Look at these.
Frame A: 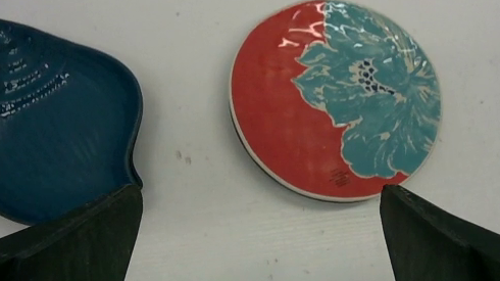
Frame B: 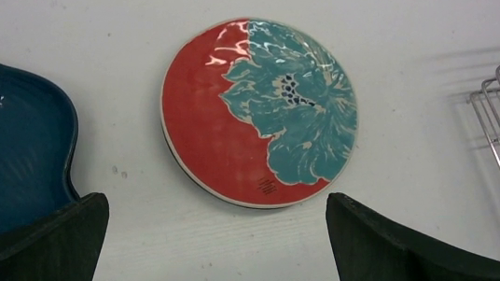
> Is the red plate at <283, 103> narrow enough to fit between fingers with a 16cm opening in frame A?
no
